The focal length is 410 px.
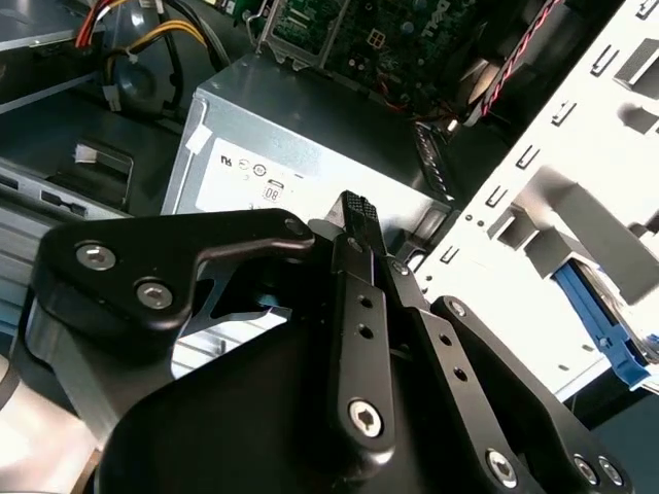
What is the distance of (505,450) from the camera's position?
69 millimetres

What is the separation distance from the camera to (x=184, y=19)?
0.298 m

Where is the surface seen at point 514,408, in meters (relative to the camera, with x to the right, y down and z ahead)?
(0.043, 0.038, 0.094)

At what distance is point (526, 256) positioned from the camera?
41.0cm

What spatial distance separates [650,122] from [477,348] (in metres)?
0.313

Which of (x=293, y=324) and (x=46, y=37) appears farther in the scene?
(x=46, y=37)

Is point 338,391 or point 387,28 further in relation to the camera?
point 387,28

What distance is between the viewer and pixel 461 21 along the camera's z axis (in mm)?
285

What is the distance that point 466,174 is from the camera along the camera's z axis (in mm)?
239

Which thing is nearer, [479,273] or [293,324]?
[293,324]

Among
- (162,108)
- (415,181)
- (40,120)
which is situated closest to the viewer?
(415,181)

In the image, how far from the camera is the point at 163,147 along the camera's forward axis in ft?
1.071

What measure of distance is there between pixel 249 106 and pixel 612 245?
10.86 inches

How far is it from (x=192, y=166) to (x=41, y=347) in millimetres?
145

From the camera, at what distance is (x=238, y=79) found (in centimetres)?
21.9

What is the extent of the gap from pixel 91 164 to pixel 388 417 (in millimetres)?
211

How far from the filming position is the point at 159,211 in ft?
0.802

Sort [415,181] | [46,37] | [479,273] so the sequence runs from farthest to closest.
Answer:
[479,273] → [46,37] → [415,181]

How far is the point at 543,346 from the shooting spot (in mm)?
482

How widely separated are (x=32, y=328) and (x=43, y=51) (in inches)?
9.82

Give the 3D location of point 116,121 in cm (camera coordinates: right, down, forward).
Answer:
(-16.9, -9.9, 32.3)

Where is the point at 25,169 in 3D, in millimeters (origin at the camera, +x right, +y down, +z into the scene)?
(-159, -40, 212)

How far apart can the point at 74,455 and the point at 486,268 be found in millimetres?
447
